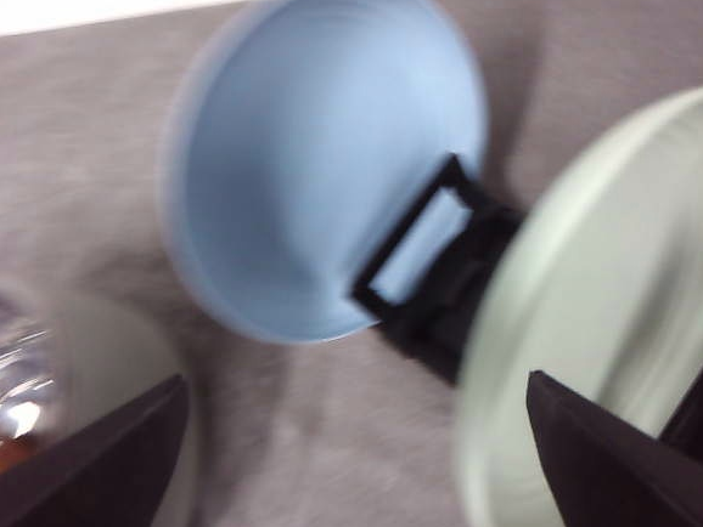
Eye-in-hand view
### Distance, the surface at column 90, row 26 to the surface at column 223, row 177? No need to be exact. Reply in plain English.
20 in

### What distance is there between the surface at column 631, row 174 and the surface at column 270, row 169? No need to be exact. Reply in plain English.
Somewhere around 7 in.

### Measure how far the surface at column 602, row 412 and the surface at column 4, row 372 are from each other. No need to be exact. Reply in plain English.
Close to 15 in.

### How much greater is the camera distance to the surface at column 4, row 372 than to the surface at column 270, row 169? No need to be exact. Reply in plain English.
By about 3 in.

